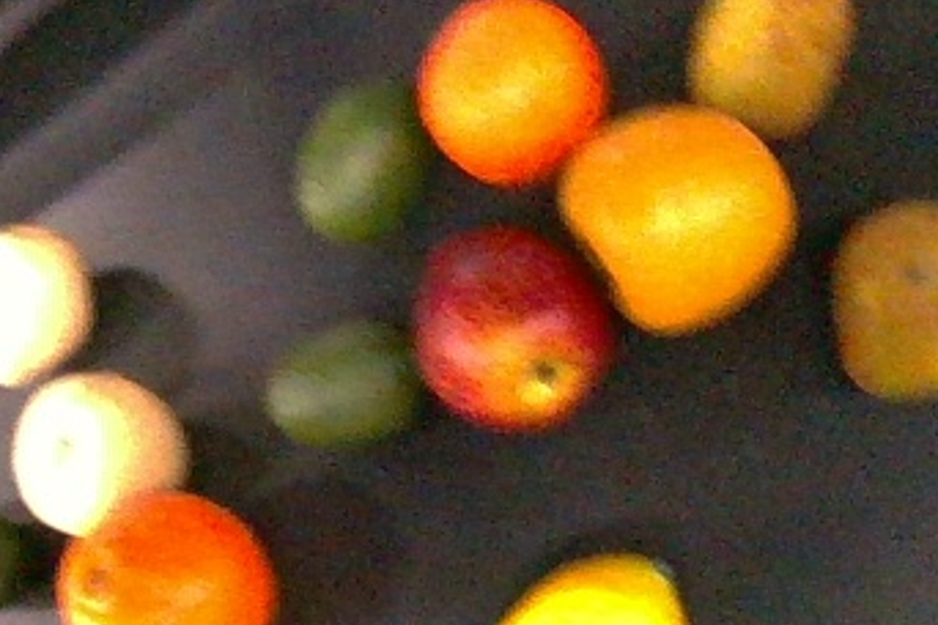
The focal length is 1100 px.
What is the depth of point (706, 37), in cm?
44.6
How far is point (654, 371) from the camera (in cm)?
45.5
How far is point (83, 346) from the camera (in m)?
0.660
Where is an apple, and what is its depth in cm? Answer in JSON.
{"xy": [511, 316], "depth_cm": 42.5}
